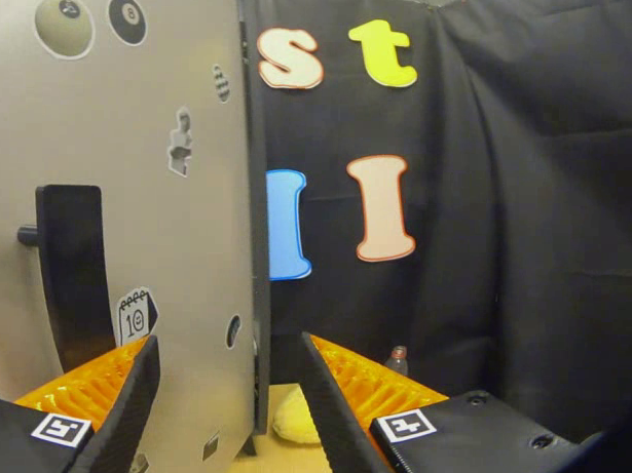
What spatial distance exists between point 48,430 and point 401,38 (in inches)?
43.32

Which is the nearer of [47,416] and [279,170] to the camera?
[47,416]

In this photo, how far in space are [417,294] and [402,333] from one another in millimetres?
129

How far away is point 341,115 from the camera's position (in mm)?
798

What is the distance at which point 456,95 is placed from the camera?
32.00 inches

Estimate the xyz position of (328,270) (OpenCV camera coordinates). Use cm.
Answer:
(3.3, 9.5, 82.4)

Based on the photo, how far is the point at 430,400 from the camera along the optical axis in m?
0.102

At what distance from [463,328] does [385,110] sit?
705 mm

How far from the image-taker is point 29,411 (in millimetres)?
58

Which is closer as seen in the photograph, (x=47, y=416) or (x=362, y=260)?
(x=47, y=416)

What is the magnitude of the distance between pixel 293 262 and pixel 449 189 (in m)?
0.459

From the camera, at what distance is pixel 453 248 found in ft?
2.772

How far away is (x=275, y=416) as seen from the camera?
59.2cm

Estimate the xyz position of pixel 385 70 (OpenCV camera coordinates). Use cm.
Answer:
(22.0, -50.8, 81.2)

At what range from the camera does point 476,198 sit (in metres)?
0.821

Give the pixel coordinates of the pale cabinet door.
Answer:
(148, 223)

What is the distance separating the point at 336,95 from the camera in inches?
31.20
